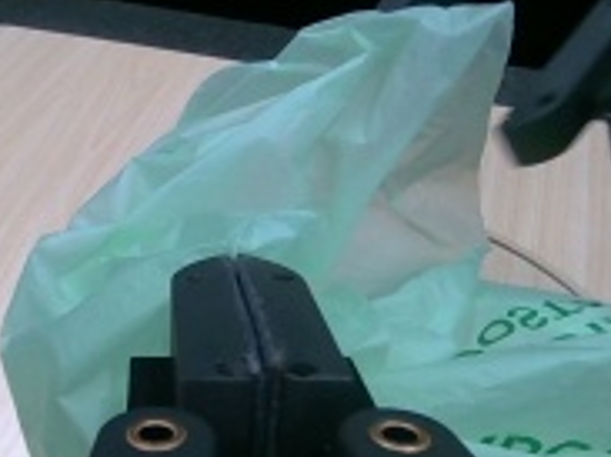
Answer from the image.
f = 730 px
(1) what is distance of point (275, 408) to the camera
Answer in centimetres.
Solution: Around 8.0 cm.
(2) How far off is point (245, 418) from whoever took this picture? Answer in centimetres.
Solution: Around 7.9 cm.
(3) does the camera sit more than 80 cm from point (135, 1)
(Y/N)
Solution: Y.
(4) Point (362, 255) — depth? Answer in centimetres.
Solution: Around 16.3 cm.
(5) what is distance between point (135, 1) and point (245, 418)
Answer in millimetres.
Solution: Around 1646 mm.
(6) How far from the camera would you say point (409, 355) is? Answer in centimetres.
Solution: Around 14.6 cm.
